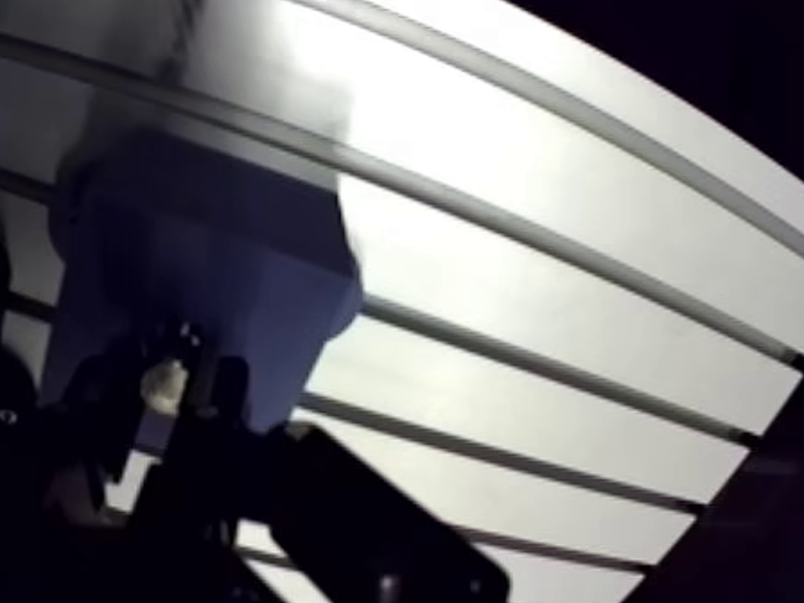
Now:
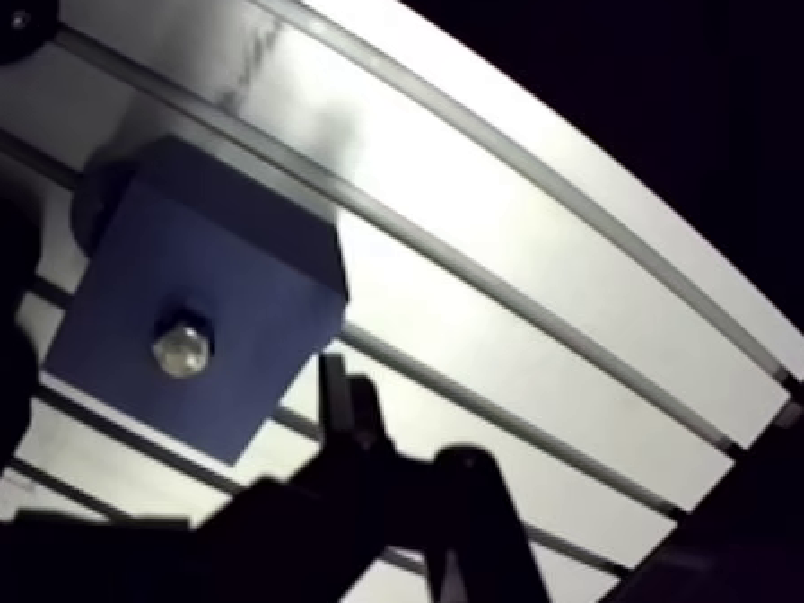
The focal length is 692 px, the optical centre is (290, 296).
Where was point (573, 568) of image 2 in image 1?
[643, 510]
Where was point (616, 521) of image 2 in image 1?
[683, 458]
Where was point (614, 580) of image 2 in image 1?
[691, 518]
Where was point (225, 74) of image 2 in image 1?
[157, 43]
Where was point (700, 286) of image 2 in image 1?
[738, 188]
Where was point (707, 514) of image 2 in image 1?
[785, 414]
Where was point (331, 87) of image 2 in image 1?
[278, 34]
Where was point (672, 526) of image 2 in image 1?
[744, 453]
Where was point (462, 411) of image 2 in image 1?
[494, 365]
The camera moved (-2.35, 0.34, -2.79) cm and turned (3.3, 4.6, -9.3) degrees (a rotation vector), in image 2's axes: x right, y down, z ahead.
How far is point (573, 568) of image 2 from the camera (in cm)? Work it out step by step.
Match in image 1: (643, 510)
Lens distortion: too large to triangulate
Depth by eye ≈ 35.2 cm
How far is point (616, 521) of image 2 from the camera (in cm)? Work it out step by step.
Match in image 1: (683, 458)
Lens distortion: too large to triangulate
Depth by eye ≈ 33.7 cm
